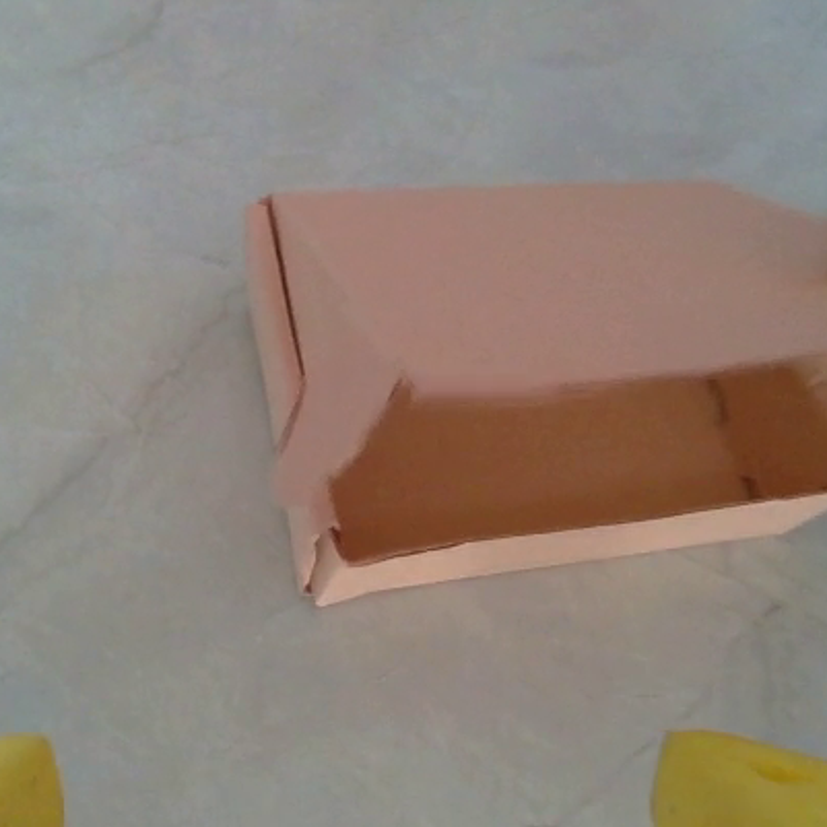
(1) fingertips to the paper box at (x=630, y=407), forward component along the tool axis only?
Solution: 17.4 centimeters
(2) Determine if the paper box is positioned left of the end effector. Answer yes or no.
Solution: no
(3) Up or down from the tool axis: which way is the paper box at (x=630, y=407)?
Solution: down
